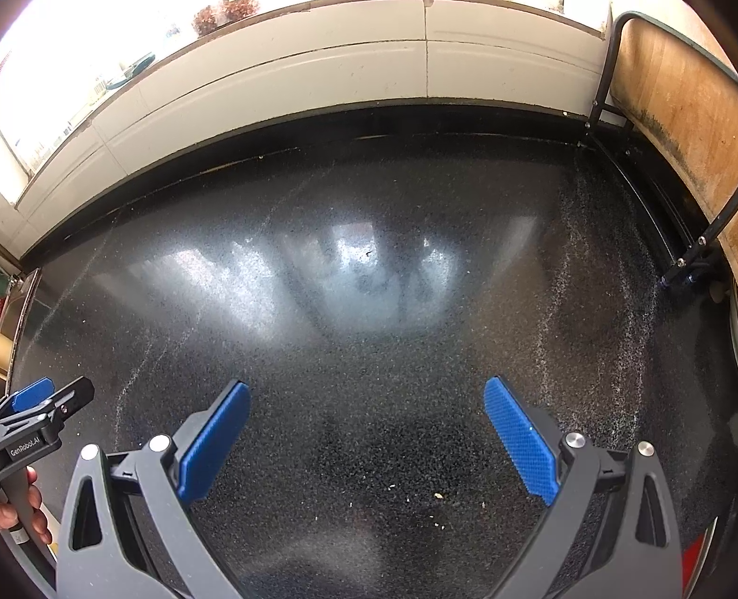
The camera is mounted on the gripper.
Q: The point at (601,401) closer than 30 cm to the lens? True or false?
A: true
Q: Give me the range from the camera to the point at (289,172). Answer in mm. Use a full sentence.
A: The point at (289,172) lies at roughly 274 mm from the camera.
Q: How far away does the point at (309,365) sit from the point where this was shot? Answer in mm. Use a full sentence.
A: The camera sees the point at (309,365) at a depth of 178 mm.
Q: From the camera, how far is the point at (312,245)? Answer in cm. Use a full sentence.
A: The depth of the point at (312,245) is 22.3 cm.
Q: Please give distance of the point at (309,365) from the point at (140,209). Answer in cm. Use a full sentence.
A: The straight-line distance between the point at (309,365) and the point at (140,209) is 34.9 cm.
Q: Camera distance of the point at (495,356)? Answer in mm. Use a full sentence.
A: The range from the camera to the point at (495,356) is 165 mm.
